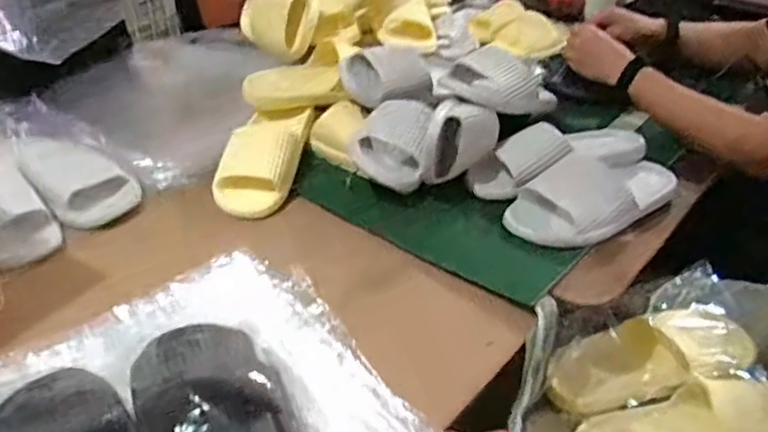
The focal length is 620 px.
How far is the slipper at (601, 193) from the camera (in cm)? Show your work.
Opposite edges: (520, 237), (650, 161)
Actual size across the view ≈ 20.0 cm
Size in the image = √((650 - 520)² + (237 - 161)²) = 151 px
Depth = focal length × actual size / size in the image = 620 × 20.0 / 151 = 82.1 cm
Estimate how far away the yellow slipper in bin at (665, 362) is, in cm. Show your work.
Opposite edges: (547, 393), (753, 339)
Actual size across the view ≈ 26.8 cm
Size in the image = √((753 - 547)² + (393 - 339)²) = 213 px
Depth = focal length × actual size / size in the image = 620 × 26.8 / 213 = 78.0 cm
